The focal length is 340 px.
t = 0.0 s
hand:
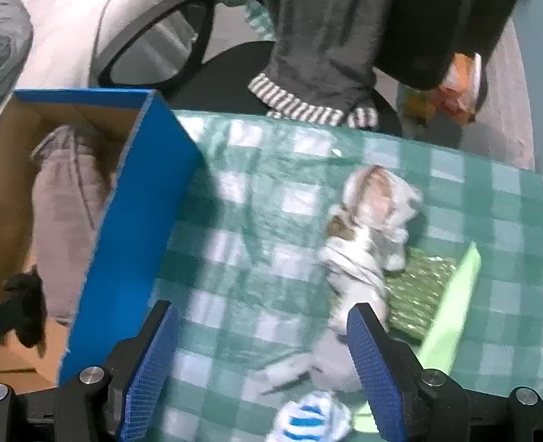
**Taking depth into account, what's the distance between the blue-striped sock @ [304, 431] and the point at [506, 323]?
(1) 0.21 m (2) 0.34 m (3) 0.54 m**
(1) 0.21 m

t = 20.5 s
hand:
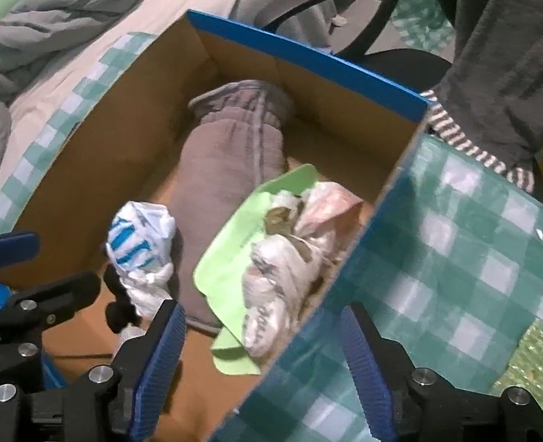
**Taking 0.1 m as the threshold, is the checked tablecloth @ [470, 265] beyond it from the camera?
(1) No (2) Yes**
(2) Yes

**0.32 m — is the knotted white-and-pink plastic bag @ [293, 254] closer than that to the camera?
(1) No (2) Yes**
(2) Yes

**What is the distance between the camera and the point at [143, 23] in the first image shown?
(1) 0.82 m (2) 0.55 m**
(2) 0.55 m

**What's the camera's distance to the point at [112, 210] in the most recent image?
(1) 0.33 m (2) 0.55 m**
(1) 0.33 m

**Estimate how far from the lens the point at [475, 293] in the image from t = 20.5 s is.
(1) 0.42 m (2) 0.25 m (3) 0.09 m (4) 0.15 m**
(2) 0.25 m

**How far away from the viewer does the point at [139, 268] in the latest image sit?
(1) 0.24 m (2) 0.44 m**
(1) 0.24 m

